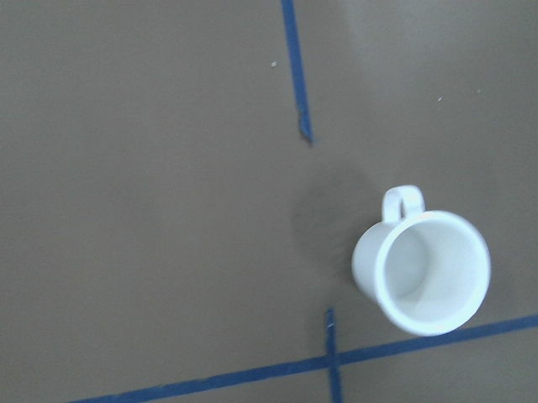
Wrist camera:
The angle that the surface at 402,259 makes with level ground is 7°.
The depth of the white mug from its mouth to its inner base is 48 millimeters.
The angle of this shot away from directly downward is 7°.
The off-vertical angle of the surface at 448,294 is 26°.
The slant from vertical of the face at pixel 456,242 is 25°.
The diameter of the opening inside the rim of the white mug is 79 millimeters.
